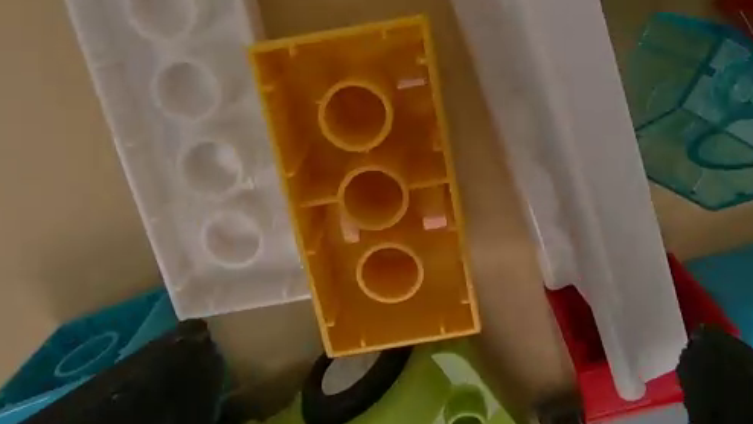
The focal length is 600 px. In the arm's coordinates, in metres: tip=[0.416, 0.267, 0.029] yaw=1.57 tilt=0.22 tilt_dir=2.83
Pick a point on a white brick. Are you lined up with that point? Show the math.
White brick: at (169, 60)
Going straight down, the gripper lands at: (436, 266)
Offset right in the picture ≈ -0.050 m
Offset up in the picture ≈ 0.044 m
Picture right, in the arm's axes = (cos(yaw), sin(yaw)) = (cos(1.57), sin(1.57)) = (0.001, 1.000)
Picture up, in the arm's axes = (-sin(yaw), cos(yaw)) = (-1.000, 0.001)
Move = offset right × picture right + offset up × picture up = -0.050 × (0.001, 1.000) + 0.044 × (-1.000, 0.001) = (-0.044, -0.050) m
New position = tip + move = (0.416, 0.267) + (-0.044, -0.050) = (0.372, 0.217) m
Length of the move = √((-0.044)² + (-0.050)²) = 0.067 m
Lined up (within 0.02 m)? 0.067 ≥ 0.02, so no
